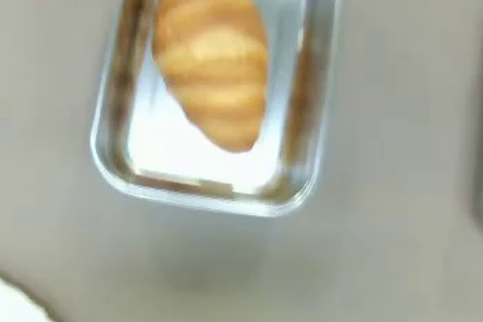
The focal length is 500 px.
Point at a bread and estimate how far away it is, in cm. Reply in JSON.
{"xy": [213, 39], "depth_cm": 26.7}
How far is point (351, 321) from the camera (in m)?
0.33
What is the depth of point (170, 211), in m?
0.32
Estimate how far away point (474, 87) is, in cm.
32.3
